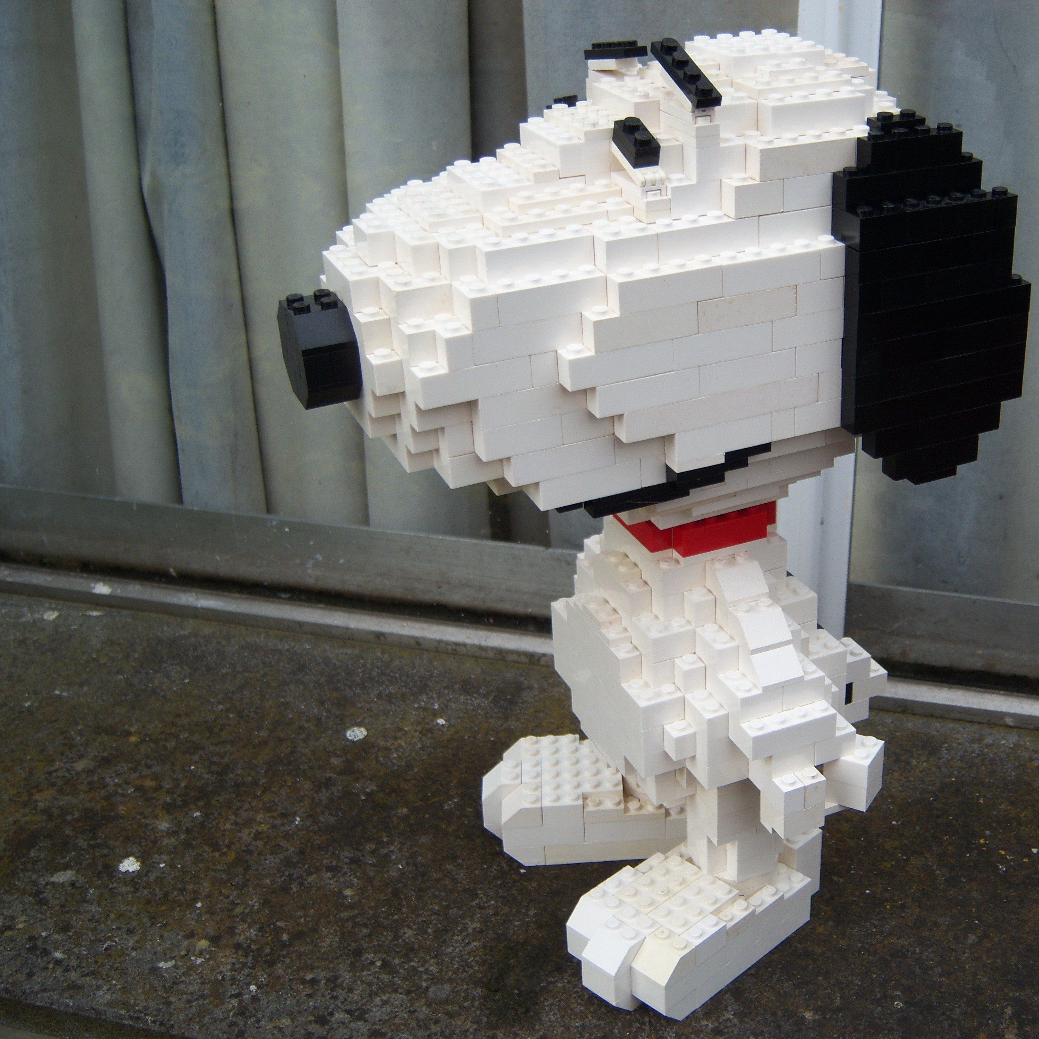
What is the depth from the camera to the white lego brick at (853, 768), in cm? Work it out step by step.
Edge pixels: (857, 735), (857, 809)
True size across the view ≈ 2.6 cm
Size in the image = 809 - 735 = 74 px
Focal length ≈ 1440 px
Depth = focal length × true size / size in the image = 1440 × 2.6 / 74 = 50.6 cm
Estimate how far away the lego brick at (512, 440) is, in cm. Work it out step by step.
Edge pixels: (474, 444), (561, 432)
True size across the view ≈ 2.5 cm
Size in the image = √((561 - 474)² + (444 - 432)²) = 88 px
Depth = focal length × true size / size in the image = 1440 × 2.5 / 88 = 40.9 cm
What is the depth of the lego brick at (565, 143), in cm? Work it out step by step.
Edge pixels: (520, 137), (610, 162)
True size across the view ≈ 2.8 cm
Size in the image = √((610 - 520)² + (162 - 137)²) = 93 px
Depth = focal length × true size / size in the image = 1440 × 2.8 / 93 = 43.4 cm
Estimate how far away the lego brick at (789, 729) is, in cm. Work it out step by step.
Edge pixels: (734, 742), (837, 713)
True size across the view ≈ 3.5 cm
Size in the image = √((837 - 734)² + (742 - 713)²) = 107 px
Depth = focal length × true size / size in the image = 1440 × 3.5 / 107 = 47.1 cm
